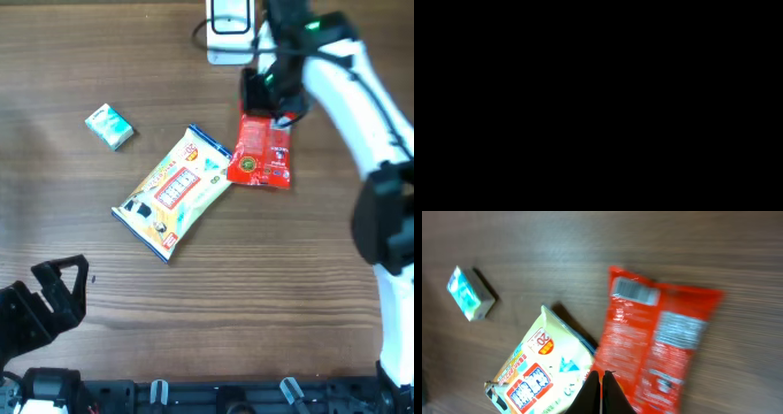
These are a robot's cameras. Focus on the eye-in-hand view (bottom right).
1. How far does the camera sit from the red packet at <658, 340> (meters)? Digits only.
0.182
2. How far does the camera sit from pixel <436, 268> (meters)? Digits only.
0.335
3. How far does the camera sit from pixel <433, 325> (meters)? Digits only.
0.380
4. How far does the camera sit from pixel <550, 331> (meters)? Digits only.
0.246
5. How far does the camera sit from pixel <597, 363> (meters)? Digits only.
0.216
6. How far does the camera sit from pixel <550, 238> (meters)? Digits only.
0.235
